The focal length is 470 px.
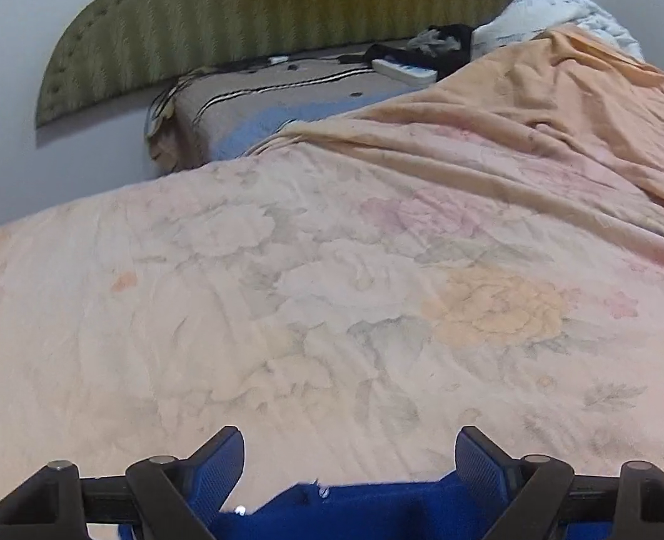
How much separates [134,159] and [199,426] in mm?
1188

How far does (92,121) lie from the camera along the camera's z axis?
1.14 meters

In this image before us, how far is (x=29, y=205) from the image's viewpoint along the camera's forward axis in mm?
1152

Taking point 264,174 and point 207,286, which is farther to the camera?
point 264,174

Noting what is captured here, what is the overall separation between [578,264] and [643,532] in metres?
0.33

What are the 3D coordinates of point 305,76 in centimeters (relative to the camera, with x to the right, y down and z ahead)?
(-6.7, -47.0, 106.7)

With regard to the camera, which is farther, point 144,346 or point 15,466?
point 144,346

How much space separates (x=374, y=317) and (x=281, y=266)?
0.10m

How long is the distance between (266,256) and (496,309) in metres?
0.19

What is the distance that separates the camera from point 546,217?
1.294 feet

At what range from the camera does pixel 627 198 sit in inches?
14.96

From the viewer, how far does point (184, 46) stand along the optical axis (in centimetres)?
112.9

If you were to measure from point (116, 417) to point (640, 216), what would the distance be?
1.481 ft

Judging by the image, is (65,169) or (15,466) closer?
(15,466)

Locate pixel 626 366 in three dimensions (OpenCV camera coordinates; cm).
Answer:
(19.2, 5.8, 25.8)

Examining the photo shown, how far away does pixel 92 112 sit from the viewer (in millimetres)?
1124

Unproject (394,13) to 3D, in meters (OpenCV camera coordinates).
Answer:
(0.188, -0.829, 1.337)

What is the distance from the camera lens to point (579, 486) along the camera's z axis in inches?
3.17

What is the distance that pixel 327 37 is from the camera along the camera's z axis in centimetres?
129.8

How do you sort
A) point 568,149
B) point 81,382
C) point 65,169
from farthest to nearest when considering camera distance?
point 65,169, point 568,149, point 81,382

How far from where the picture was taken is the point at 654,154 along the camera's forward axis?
44.9 cm

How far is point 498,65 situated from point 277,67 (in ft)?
2.40

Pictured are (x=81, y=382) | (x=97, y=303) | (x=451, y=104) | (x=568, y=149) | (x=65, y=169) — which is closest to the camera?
(x=81, y=382)
